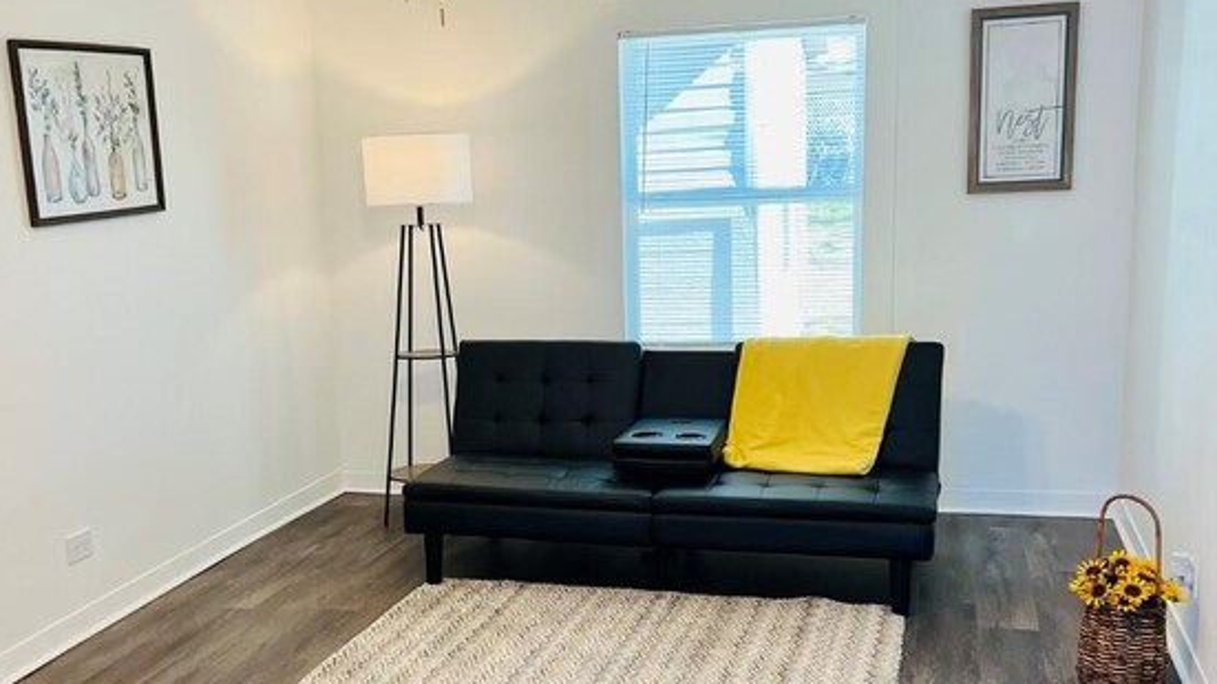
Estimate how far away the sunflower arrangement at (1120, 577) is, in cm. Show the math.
Edge pixels: (1071, 577), (1186, 595)
Actual size: about 31.6 cm
Apparent size = sqrt((1186 - 1071)^2 + (595 - 577)^2) = 116 px
Focal length: about 1310 px
Distance = focal length * actual size / apparent size = 1310 * 31.6 / 116 = 356.9 cm
